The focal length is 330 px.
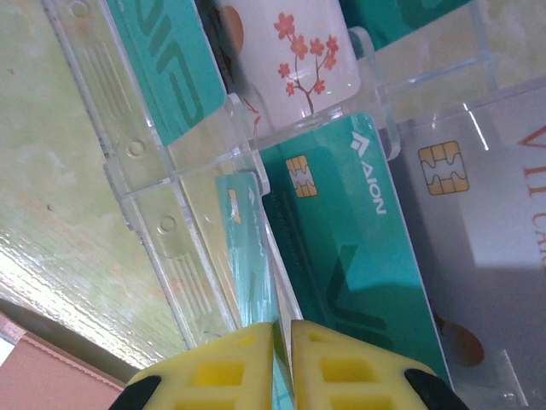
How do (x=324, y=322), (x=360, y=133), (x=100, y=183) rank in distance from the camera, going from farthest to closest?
(x=100, y=183) → (x=324, y=322) → (x=360, y=133)

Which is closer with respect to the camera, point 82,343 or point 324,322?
point 324,322

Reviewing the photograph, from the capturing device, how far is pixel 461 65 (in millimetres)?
65

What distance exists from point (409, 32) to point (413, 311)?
61 mm

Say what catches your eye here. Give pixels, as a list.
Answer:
- thin teal credit card (256, 256)
- clear rack (162, 222)

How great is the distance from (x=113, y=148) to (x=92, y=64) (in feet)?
0.122

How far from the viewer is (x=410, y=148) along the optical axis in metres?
0.075

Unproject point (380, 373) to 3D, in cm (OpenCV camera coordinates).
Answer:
(2.0, 3.2, 6.3)

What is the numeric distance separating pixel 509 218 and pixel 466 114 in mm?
22

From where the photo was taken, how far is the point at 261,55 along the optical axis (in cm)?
8.3

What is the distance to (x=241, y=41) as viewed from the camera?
8.7 centimetres

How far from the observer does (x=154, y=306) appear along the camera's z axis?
0.160 metres

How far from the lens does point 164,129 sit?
115mm

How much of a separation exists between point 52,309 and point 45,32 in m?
0.124

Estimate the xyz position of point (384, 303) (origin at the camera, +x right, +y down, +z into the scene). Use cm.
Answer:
(2.7, 2.4, 8.1)

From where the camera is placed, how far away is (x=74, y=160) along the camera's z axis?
14.8cm

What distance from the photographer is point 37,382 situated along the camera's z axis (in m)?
0.156

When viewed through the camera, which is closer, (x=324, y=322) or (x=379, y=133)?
(x=379, y=133)
